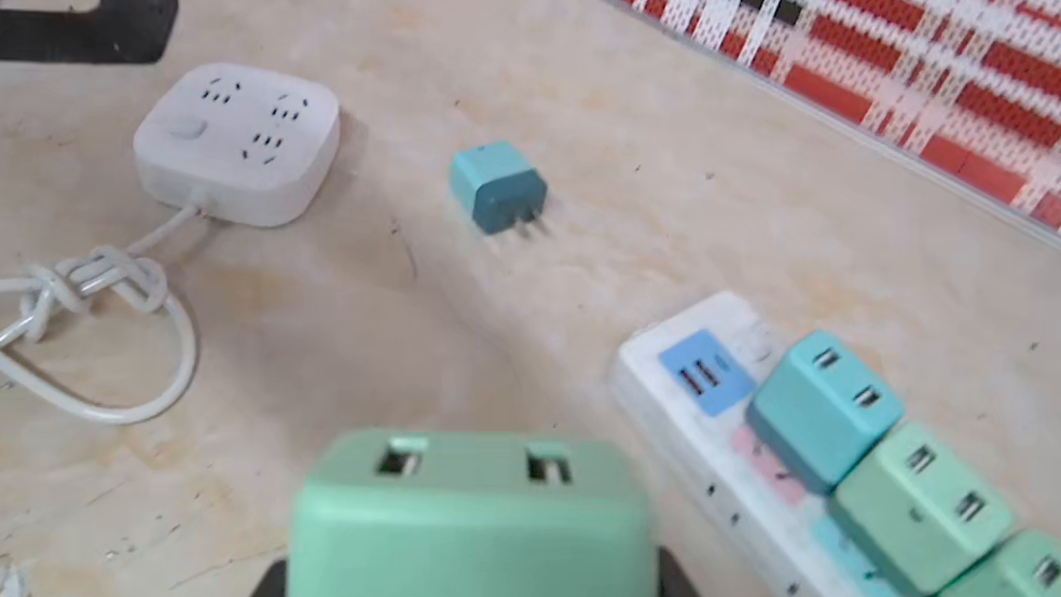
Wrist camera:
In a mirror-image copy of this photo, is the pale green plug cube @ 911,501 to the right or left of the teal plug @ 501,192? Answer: Left.
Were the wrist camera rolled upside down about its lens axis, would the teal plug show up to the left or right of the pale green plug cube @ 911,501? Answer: Right.
